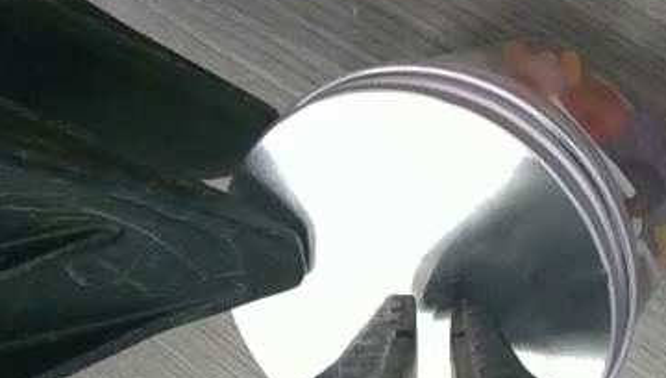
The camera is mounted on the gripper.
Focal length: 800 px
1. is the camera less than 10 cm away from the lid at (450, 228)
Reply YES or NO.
NO.
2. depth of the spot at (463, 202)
14.0 cm.
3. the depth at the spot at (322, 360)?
The spot at (322, 360) sits about 16.6 cm away.
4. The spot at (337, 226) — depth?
Maybe 15.6 cm.
